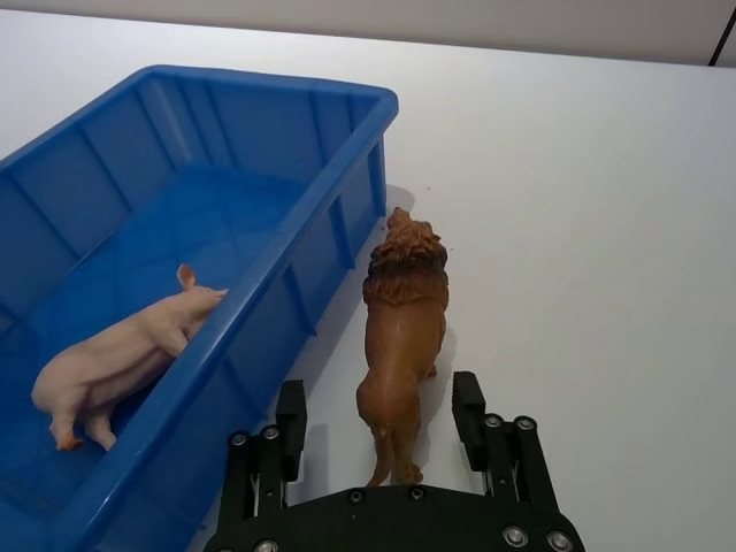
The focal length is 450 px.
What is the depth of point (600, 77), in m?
0.372
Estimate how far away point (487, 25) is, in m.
0.420
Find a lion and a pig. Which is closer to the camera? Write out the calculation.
Lion: pixel (403, 334), depth ≈ 17.0 cm
Pig: pixel (121, 351), depth ≈ 19.7 cm
Compare the depths: 17.0 < 19.7
Closer: lion
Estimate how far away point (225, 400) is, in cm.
16.8
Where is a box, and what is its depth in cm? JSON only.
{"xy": [289, 81], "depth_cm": 26.3}
